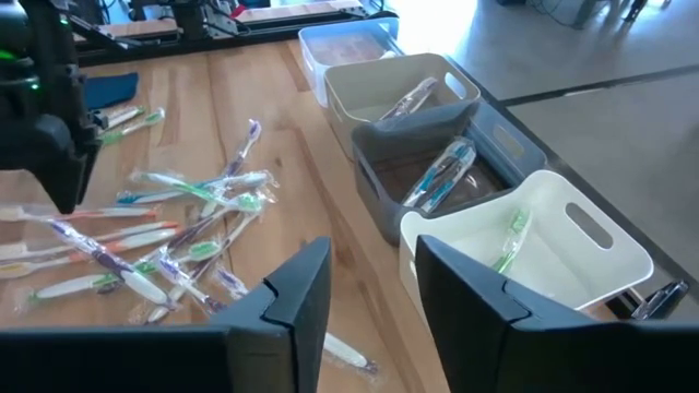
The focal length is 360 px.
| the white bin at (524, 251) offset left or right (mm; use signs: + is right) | 191 |
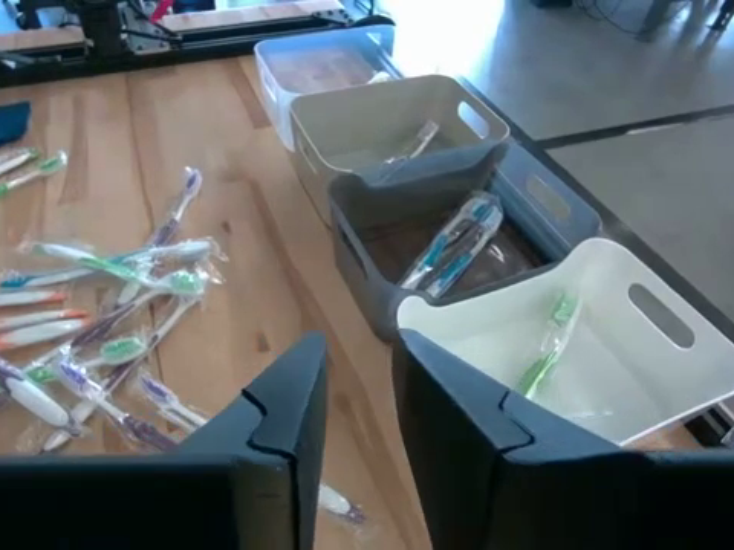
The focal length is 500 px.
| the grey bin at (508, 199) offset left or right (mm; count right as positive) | 169 |
